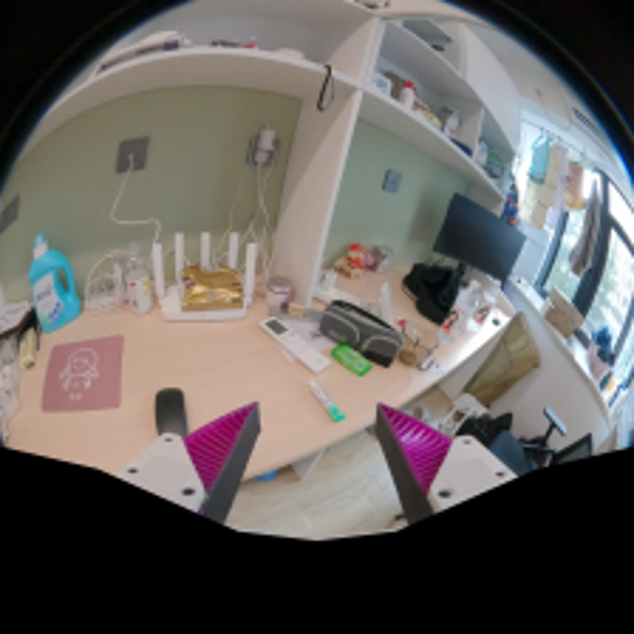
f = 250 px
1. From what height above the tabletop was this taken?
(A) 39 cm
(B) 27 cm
(A) 39 cm
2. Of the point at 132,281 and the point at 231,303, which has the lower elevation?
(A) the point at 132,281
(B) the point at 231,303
(B) the point at 231,303
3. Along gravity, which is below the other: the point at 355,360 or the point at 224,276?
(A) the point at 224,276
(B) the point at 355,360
(B) the point at 355,360
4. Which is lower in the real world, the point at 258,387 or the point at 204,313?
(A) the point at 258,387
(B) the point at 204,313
(A) the point at 258,387
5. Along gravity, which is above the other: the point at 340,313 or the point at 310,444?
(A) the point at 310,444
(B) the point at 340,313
(B) the point at 340,313
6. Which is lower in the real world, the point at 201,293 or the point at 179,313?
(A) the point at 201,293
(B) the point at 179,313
(B) the point at 179,313
